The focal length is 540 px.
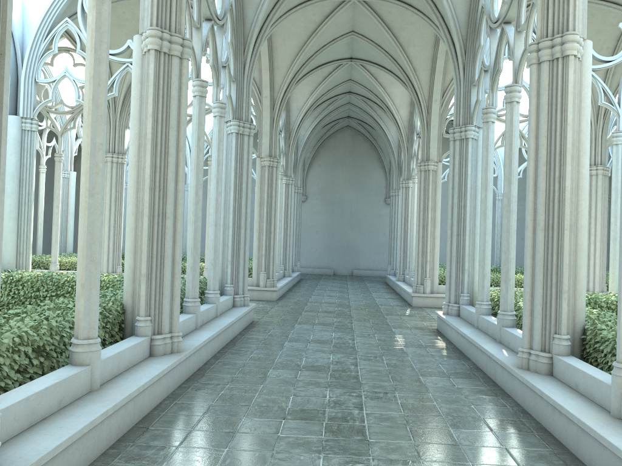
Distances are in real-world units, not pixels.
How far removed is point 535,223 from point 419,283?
9.23 metres

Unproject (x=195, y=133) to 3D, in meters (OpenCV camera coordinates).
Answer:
(-1.70, -1.47, 7.98)

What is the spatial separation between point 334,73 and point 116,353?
49.3 ft

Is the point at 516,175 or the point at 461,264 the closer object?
the point at 516,175

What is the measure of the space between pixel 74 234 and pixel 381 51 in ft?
67.6

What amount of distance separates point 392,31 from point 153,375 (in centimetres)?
1167

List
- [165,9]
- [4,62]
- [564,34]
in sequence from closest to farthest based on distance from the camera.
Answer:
[4,62], [564,34], [165,9]

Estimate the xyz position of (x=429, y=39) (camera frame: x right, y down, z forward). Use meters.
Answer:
(3.12, -5.10, 14.21)

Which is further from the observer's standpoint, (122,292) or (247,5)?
(247,5)

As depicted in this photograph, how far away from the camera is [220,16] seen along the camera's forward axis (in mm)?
9314

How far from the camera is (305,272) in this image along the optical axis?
2799cm

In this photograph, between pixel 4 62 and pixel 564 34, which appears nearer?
pixel 4 62

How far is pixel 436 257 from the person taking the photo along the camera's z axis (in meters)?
15.2

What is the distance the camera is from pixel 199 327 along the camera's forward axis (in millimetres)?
8028

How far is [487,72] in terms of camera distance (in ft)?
31.4

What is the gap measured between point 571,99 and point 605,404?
315 centimetres

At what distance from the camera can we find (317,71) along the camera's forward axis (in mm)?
16833

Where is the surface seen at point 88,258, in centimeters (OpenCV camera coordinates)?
(-192, 22, 465)

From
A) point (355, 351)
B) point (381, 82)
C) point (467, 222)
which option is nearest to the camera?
point (355, 351)

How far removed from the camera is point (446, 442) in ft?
15.5

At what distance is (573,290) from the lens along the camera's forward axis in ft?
19.5

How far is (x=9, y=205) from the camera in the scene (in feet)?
35.9

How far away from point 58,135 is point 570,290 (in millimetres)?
14898
